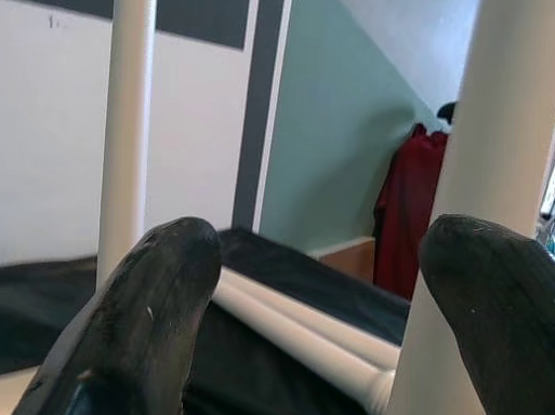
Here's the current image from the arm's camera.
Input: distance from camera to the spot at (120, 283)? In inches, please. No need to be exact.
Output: It's about 3 inches away.
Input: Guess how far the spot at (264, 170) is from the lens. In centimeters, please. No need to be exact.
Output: Close to 97 centimeters.
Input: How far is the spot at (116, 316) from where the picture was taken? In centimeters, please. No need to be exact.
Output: Approximately 6 centimeters.
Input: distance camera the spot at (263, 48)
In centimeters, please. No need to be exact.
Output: It's roughly 89 centimeters from the lens.
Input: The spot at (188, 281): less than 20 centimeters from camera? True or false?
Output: true
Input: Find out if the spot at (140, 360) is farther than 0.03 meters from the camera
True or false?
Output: true
